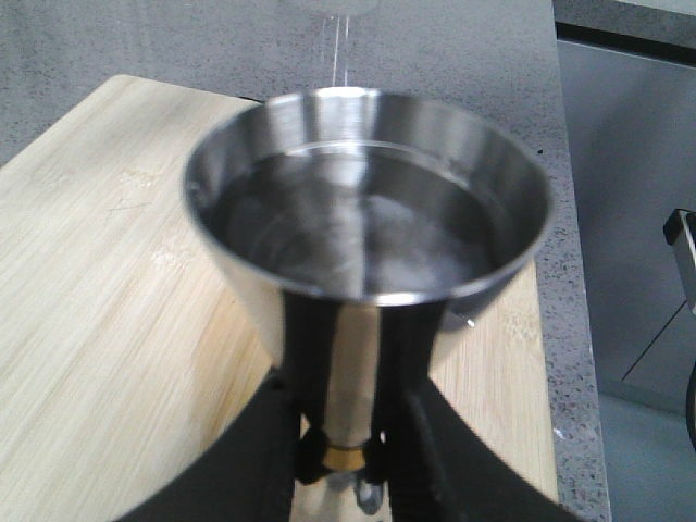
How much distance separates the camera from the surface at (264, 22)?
roughly 50.9cm
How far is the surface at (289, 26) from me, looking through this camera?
roughly 50.6cm
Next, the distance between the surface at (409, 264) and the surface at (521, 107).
roughly 36.3cm
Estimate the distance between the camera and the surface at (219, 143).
roughly 10.1cm
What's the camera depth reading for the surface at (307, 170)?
roughly 11.6cm
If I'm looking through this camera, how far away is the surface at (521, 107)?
roughly 43.6cm
